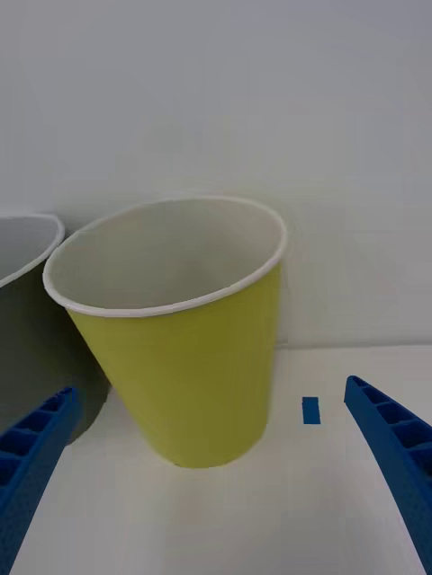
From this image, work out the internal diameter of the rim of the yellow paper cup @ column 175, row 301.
19.3 cm.
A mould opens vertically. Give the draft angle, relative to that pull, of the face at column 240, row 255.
5°.
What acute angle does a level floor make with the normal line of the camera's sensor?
33°.
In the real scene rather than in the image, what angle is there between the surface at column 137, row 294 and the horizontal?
84°.
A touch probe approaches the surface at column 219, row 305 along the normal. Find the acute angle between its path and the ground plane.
11°.
